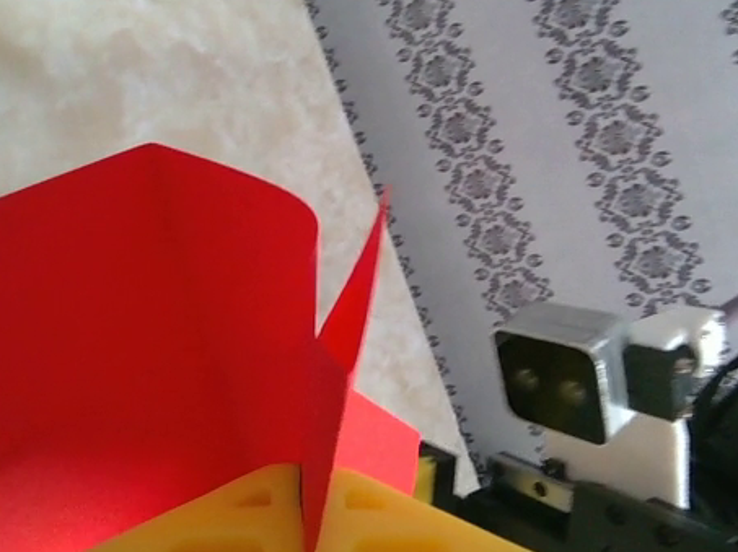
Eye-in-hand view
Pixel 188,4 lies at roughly 17.4in from the camera.
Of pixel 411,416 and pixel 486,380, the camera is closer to pixel 411,416.
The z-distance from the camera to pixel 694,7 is 21.4in.
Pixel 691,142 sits 22.6in from the camera.
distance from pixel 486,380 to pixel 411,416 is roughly 6.4in
